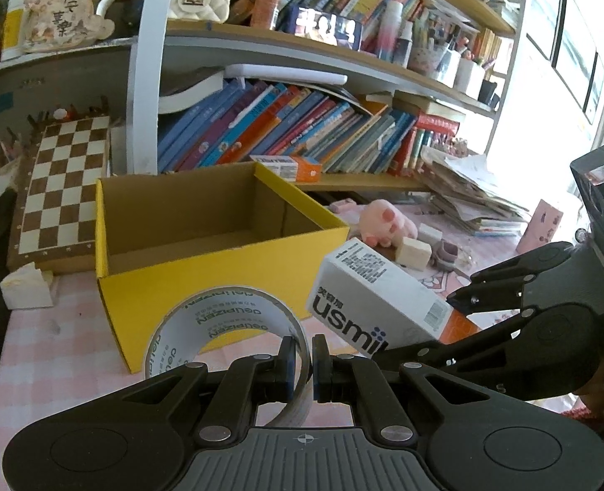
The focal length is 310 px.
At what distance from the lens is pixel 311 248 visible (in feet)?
0.995

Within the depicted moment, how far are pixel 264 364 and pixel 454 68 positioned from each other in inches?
31.86

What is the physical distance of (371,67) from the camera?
2.053 feet

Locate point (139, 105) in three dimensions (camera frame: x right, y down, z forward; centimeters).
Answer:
(-24.4, -21.5, 38.8)

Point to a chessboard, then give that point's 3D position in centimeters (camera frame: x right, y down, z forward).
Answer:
[64, 180], at (-34.8, -10.2, 35.1)

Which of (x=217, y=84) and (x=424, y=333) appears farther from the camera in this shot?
(x=217, y=84)

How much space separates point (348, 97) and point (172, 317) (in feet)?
2.195

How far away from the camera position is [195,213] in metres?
0.440

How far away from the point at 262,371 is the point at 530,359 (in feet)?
0.359

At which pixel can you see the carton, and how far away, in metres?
[372, 300], 0.186 metres

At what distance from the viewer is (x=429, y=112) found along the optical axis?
759 mm

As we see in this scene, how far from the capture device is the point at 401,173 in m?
0.842

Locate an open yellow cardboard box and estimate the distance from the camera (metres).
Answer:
(206, 271), 0.243 metres

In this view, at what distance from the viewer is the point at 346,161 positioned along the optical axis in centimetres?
73.9

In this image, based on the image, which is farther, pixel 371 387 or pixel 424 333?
pixel 424 333

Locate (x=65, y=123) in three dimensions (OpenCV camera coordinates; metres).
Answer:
(-0.412, -0.222, 0.392)

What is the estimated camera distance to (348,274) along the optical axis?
0.630 ft

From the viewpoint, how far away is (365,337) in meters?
0.197

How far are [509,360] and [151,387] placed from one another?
13.7 centimetres

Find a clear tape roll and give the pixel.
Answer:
(222, 334)

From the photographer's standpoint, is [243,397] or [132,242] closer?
[243,397]
